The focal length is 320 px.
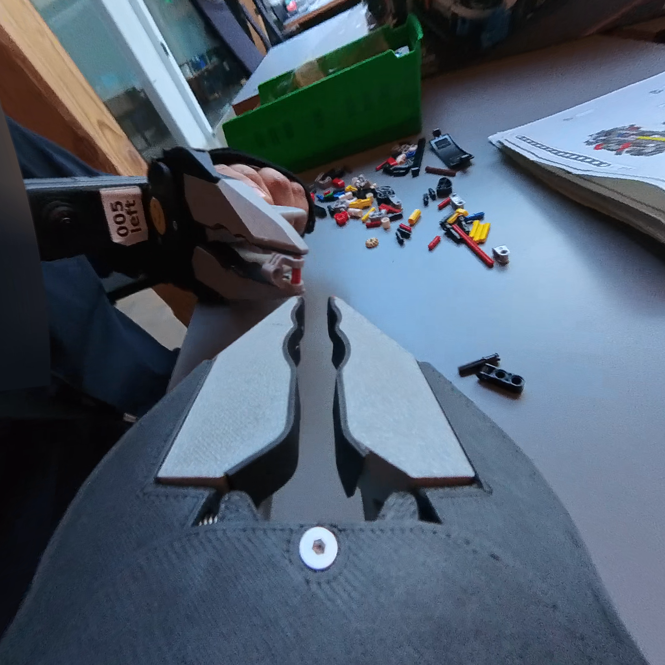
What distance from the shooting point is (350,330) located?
11.0 cm

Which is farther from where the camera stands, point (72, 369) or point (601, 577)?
point (72, 369)

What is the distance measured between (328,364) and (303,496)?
0.090 meters

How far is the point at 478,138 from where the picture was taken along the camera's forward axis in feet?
1.260

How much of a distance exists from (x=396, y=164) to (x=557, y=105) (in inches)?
7.22

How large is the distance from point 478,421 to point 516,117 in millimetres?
451

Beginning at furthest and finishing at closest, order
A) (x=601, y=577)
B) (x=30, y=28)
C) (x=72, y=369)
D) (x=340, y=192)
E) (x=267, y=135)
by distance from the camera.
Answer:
(x=30, y=28)
(x=267, y=135)
(x=340, y=192)
(x=72, y=369)
(x=601, y=577)

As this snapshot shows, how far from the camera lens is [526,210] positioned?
0.897 feet

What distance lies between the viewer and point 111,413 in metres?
0.245

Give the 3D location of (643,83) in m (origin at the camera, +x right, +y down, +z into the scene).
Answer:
(0.316, -0.254, 0.337)

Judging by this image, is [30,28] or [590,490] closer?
[590,490]

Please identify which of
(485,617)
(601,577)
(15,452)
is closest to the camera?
(485,617)

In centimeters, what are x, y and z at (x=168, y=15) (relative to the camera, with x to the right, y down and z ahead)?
(-232.5, -448.6, 433.3)

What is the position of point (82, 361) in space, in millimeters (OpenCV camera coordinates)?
(-195, 23, 237)

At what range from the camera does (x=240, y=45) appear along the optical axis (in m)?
1.073

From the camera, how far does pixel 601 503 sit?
139mm

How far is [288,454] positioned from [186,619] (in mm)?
33

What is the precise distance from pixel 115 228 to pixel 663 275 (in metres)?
0.350

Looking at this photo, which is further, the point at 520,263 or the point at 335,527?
the point at 520,263

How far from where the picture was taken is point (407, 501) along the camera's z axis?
60 millimetres

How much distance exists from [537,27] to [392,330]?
22.83 inches

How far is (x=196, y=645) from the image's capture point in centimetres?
4.0

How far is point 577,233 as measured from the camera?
9.42 inches
